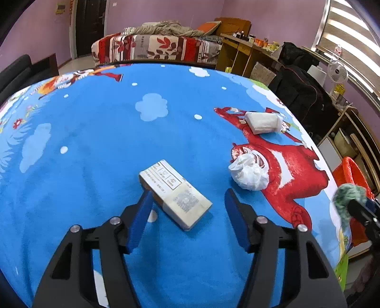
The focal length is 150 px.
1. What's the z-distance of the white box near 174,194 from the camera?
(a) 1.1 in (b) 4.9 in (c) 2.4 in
(b) 4.9 in
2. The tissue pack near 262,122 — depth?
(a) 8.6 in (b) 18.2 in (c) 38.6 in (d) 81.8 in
(a) 8.6 in
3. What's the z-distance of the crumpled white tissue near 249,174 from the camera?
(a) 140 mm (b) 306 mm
(a) 140 mm
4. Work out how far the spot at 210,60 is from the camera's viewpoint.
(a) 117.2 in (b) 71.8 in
(b) 71.8 in
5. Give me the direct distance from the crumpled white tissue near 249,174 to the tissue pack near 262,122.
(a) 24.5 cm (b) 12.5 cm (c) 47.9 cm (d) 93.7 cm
(b) 12.5 cm
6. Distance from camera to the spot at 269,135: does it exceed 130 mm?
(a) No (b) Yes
(b) Yes
